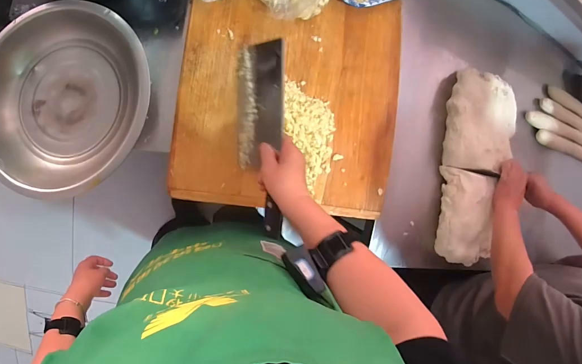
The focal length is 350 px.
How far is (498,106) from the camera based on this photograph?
73.1 cm

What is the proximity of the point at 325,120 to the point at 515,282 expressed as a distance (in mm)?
464

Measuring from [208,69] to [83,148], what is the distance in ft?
0.898

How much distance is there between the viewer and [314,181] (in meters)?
0.661

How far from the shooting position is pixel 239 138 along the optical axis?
1.972 feet

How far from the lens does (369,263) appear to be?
1.404 ft

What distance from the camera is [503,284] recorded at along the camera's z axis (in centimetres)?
51.1

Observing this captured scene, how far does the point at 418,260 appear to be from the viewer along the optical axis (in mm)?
801

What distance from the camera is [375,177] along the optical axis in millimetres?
695

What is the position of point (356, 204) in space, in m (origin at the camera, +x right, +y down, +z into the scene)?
(0.133, 0.044, 0.691)

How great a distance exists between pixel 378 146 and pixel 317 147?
0.138 metres

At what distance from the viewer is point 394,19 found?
66.4cm

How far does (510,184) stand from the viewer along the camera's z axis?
70.0 cm

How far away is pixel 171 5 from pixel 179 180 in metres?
0.331

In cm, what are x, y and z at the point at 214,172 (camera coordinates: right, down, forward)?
(-13.9, -1.7, 61.9)

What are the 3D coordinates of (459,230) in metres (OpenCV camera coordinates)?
(0.397, 0.103, 0.733)

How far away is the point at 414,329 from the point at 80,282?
1.720 feet
